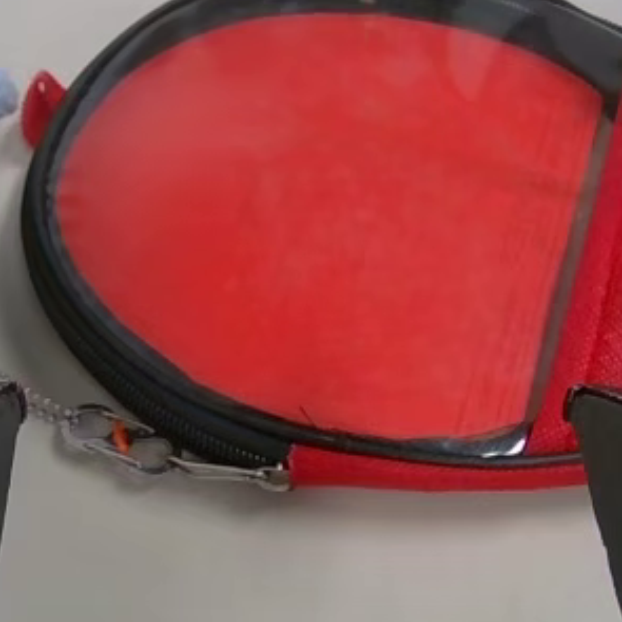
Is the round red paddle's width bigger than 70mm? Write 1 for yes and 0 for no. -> 1
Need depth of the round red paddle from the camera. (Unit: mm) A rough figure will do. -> Depth: 231mm.
